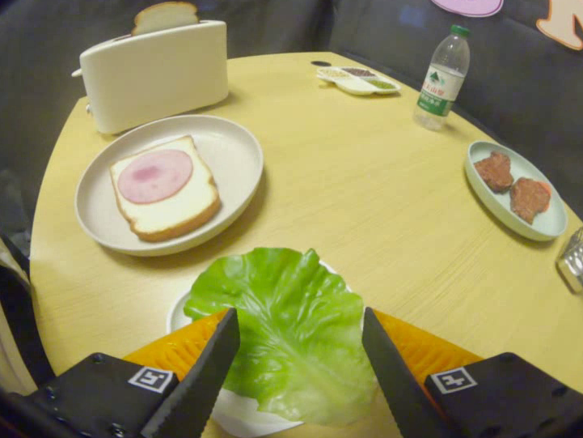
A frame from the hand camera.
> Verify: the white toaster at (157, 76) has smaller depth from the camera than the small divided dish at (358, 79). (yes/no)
Yes.
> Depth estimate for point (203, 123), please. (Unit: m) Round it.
Approximately 0.31 m.
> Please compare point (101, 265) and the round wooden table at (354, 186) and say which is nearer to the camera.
I'd say point (101, 265).
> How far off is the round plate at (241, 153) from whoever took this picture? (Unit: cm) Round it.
Its depth is about 29 cm.
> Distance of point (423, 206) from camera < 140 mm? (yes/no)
No.
